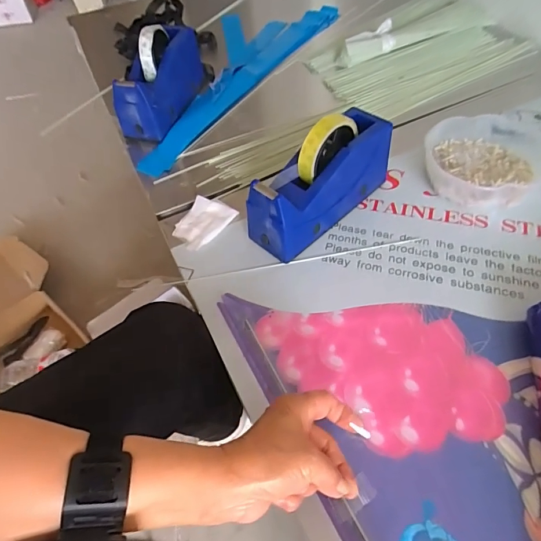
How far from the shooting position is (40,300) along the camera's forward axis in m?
0.960

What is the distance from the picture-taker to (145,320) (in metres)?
0.432

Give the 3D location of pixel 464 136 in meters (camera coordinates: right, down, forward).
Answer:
(0.286, -0.197, 0.588)

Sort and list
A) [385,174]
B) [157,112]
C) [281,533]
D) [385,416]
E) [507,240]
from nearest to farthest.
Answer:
[385,416] < [507,240] < [385,174] < [157,112] < [281,533]

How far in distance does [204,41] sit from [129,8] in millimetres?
303

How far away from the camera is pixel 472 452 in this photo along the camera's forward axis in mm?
350

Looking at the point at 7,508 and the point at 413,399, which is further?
the point at 413,399

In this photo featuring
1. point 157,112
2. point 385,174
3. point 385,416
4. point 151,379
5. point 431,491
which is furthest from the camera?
point 157,112

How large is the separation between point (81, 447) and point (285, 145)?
50.9cm

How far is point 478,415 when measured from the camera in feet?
1.207

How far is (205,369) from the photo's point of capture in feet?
1.438

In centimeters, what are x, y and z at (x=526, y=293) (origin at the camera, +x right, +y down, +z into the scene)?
(28.3, 2.6, 44.0)

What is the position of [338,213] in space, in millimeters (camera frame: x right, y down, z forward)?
(86, -72, 507)

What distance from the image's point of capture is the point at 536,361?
37.0 cm

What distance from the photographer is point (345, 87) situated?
0.700m

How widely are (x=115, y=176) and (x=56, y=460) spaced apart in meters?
1.236

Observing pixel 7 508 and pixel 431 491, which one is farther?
pixel 431 491

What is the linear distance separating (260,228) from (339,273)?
0.109 metres

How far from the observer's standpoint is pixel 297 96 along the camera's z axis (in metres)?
0.708

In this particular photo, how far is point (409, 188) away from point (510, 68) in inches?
14.88

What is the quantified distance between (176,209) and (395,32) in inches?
22.10

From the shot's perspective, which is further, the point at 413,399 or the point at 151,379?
the point at 151,379

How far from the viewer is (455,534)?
0.317 metres
